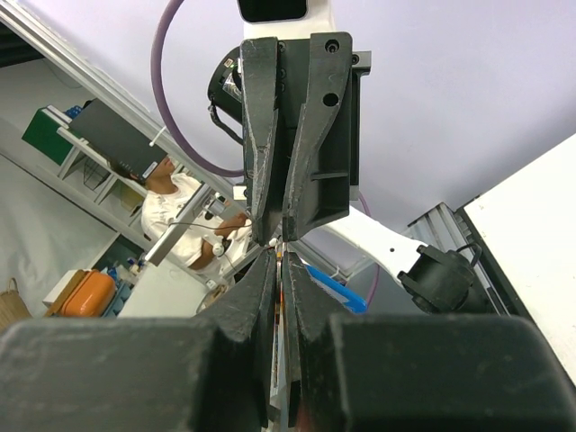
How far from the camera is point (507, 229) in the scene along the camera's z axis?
59.3 centimetres

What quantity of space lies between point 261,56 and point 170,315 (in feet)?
8.715

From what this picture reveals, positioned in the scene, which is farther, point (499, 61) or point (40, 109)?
point (40, 109)

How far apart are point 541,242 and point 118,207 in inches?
112.92

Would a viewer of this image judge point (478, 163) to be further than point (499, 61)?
Yes

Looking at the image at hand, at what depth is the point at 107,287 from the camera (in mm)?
2283

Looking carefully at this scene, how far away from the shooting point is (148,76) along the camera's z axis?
0.648 m

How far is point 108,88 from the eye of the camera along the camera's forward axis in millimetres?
643

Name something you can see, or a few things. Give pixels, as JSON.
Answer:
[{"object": "blue tag", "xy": [332, 288]}]

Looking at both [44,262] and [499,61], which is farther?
[44,262]

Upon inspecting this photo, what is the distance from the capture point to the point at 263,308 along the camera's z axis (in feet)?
0.291

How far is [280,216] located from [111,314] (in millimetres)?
2500

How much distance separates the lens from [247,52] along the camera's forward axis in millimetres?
198

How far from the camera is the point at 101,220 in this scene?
9.512 ft

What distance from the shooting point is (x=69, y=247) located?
261.5 cm

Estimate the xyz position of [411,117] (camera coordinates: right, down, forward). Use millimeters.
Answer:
(239, -185, 671)

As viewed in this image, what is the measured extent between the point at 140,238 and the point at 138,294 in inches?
21.46

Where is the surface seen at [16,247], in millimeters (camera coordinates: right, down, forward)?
(-1812, 223, 2354)
